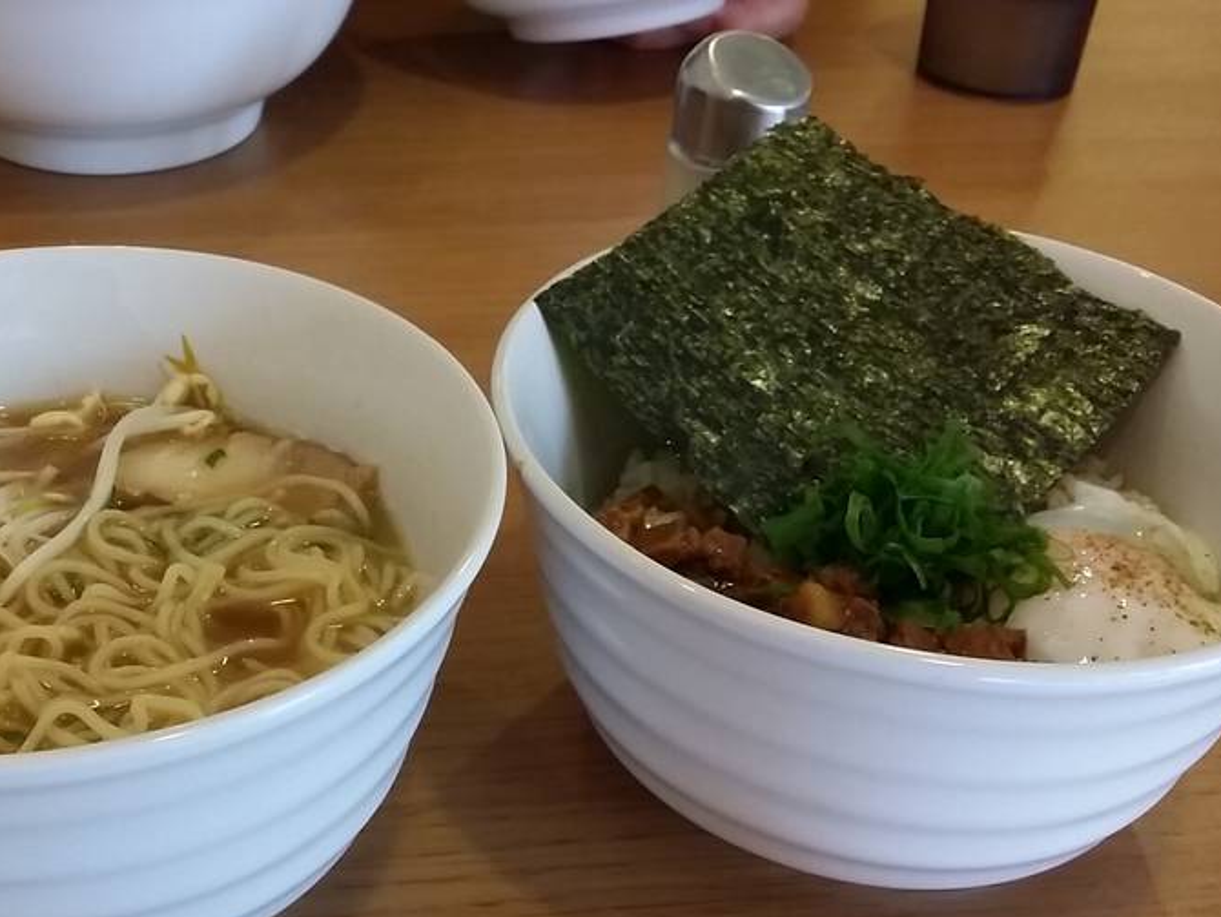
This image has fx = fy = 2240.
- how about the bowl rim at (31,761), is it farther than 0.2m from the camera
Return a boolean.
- True
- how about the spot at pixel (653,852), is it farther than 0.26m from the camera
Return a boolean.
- True
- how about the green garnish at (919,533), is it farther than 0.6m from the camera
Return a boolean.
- False
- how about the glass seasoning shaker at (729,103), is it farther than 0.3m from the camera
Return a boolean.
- True
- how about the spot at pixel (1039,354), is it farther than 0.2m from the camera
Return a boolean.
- True
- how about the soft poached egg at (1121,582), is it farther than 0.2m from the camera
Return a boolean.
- True
